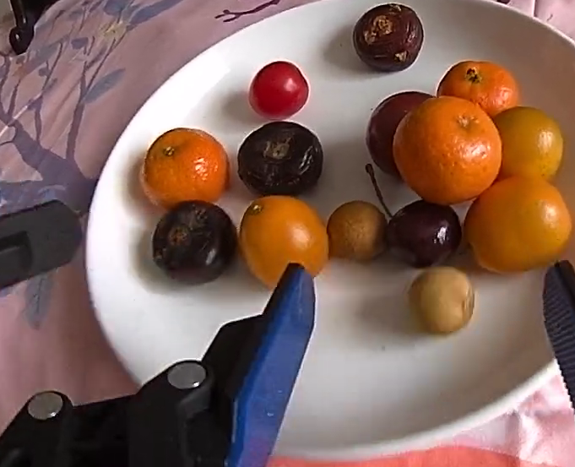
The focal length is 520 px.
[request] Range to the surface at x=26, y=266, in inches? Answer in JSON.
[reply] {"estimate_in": 5}
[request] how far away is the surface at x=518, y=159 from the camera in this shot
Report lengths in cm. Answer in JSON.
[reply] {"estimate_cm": 19}
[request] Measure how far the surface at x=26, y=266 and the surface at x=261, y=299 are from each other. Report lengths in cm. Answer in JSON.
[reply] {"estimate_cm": 11}
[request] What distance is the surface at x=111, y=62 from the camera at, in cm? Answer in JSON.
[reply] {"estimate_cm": 40}
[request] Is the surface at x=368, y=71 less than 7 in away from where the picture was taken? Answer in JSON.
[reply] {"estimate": false}
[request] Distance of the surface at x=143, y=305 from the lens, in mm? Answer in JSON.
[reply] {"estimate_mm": 229}
